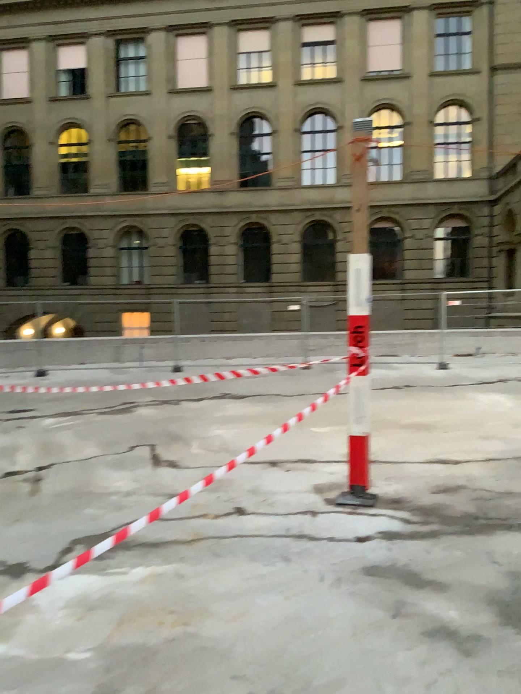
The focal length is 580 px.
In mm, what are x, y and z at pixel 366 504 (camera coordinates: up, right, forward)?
(-1292, 837, 4516)

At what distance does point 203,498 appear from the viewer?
188 inches

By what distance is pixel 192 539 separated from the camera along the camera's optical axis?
3975 millimetres

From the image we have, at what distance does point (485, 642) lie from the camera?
2.63m

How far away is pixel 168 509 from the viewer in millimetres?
4559

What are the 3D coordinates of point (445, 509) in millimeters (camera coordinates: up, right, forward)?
(-1293, 1408, 4375)

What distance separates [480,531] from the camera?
3.94 meters

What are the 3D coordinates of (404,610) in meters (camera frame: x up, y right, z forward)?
(-1.37, 0.73, 2.92)

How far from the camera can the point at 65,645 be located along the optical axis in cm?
275

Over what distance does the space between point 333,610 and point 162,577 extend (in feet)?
3.49

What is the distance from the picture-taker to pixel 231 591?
10.5 ft

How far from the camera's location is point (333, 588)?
318 centimetres

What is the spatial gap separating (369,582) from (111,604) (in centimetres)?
142

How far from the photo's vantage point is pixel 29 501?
472 cm
